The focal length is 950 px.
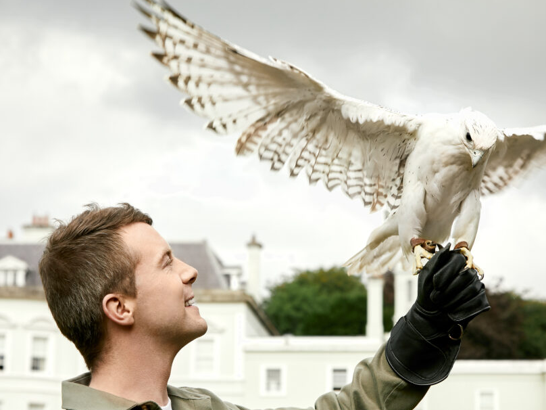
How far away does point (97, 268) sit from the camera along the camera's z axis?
2.65 metres

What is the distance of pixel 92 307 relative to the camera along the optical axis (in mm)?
2647

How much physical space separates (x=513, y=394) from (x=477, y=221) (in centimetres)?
2588

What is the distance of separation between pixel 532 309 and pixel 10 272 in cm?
2311

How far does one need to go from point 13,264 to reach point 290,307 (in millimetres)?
16299

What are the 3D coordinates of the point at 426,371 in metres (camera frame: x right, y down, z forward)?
(0.48, 0.52, 2.96)

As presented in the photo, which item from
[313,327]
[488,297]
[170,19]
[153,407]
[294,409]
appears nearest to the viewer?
[153,407]

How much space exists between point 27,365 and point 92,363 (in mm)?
28577

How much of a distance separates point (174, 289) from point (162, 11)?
1472 mm

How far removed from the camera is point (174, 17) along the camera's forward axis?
3806 millimetres

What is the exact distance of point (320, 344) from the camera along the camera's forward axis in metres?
28.4

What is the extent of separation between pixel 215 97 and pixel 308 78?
49 centimetres

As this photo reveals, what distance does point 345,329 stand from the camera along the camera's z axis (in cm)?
4188

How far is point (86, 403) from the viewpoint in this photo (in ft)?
8.39

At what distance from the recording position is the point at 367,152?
13.2 ft

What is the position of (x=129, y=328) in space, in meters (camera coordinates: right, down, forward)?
(-0.40, 0.35, 2.69)

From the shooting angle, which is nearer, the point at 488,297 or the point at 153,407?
the point at 153,407

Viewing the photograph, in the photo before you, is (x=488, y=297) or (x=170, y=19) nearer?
(x=170, y=19)

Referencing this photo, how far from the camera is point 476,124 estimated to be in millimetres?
3178

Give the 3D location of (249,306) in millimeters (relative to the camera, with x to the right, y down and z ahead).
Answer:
(-751, 3259, 30782)

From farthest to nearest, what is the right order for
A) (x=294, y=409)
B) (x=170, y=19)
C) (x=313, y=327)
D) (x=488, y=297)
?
(x=313, y=327), (x=488, y=297), (x=170, y=19), (x=294, y=409)

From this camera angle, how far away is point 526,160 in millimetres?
4012

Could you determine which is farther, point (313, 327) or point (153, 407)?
point (313, 327)
